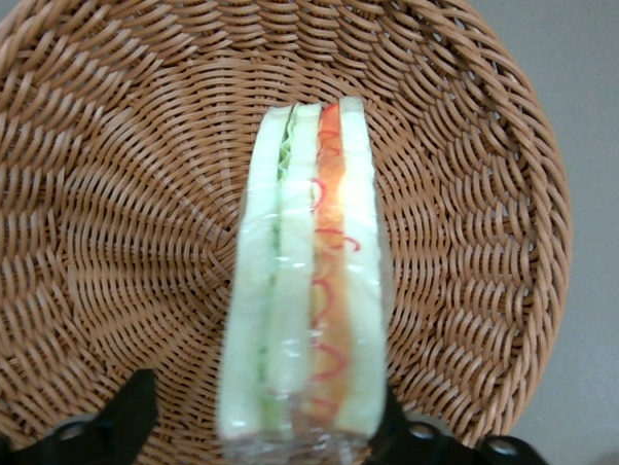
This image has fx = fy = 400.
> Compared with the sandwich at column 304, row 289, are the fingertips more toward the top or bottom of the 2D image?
bottom
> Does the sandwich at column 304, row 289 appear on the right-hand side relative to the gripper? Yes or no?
yes
